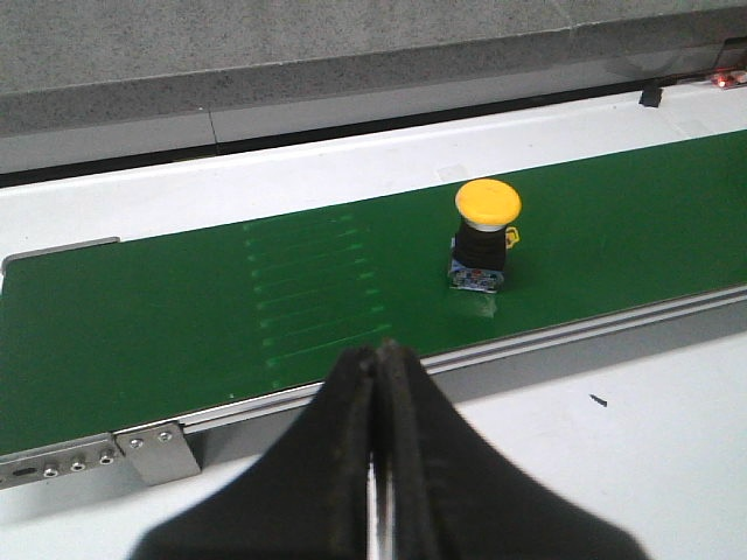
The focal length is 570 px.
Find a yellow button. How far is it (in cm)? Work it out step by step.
Position in the image: (486, 201)
Opposite edges: (455, 202), (519, 202)
Apparent span = 519 - 455 = 64 px
True span ≈ 3.8 cm
Depth = focal length × true span / apparent span = 570 × 3.8 / 64 = 33.8 cm
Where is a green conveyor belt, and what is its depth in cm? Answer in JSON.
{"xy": [123, 335], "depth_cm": 36.0}
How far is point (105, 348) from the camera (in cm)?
35.3
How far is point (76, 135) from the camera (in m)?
0.542
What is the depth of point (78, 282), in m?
0.388
